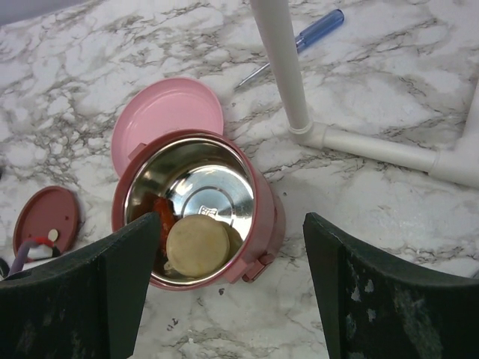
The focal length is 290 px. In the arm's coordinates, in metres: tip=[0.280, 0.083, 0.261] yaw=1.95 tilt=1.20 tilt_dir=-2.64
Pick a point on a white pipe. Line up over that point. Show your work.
White pipe: pixel (272, 13)
Going straight down, the gripper lands at: (298, 253)
Gap right in the picture ≈ 0.025 m, after correcting for the viewing angle (in raw pixels, the point is left of the landing spot)
Gap up in the picture ≈ 0.143 m
Picture right, in the arm's axes = (cos(yaw), sin(yaw)) = (cos(1.95), sin(1.95)) = (-0.370, 0.929)
Picture up, in the arm's axes = (-sin(yaw), cos(yaw)) = (-0.929, -0.370)
Move = gap right × picture right + gap up × picture up = 0.025 × (-0.370, 0.929) + 0.143 × (-0.929, -0.370) = (-0.142, -0.030) m
Goal = tip + move = (0.280, 0.083) + (-0.142, -0.030) = (0.138, 0.053) m
Distance to move = √((-0.142)² + (-0.030)²) = 0.145 m
Already lined up (within 0.02 m)? 0.145 ≥ 0.02, so no
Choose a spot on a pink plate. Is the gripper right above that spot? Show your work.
Pink plate: pixel (175, 104)
Going straight down, the gripper lands at: (298, 253)
Gap right in the picture ≈ -0.184 m
Gap up in the picture ≈ 0.247 m
Picture right, in the arm's axes = (cos(yaw), sin(yaw)) = (cos(1.95), sin(1.95)) = (-0.370, 0.929)
Picture up, in the arm's axes = (-sin(yaw), cos(yaw)) = (-0.929, -0.370)
Move = gap right × picture right + gap up × picture up = -0.184 × (-0.370, 0.929) + 0.247 × (-0.929, -0.370) = (-0.161, -0.262) m
Goal = tip + move = (0.280, 0.083) + (-0.161, -0.262) = (0.119, -0.179) m
Distance to move = √((-0.161)² + (-0.262)²) = 0.308 m
Lined up (within 0.02 m)? 0.308 ≥ 0.02, so no
